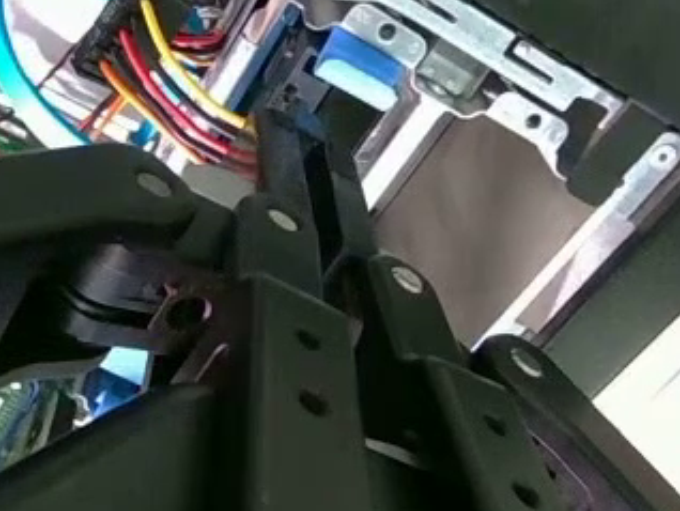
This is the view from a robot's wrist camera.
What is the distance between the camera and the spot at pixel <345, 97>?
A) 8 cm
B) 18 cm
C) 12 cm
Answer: B)
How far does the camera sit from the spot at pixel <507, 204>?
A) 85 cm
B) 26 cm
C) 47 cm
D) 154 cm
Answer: B)
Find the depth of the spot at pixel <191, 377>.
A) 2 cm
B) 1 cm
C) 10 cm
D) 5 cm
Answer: C)
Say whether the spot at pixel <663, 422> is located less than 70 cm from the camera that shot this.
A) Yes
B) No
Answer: A)
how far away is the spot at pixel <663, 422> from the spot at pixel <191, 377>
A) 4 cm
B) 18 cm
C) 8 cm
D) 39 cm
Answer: D)
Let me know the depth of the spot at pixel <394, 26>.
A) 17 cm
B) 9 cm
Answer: A)
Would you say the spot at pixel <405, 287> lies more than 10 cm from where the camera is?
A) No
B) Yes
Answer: B)
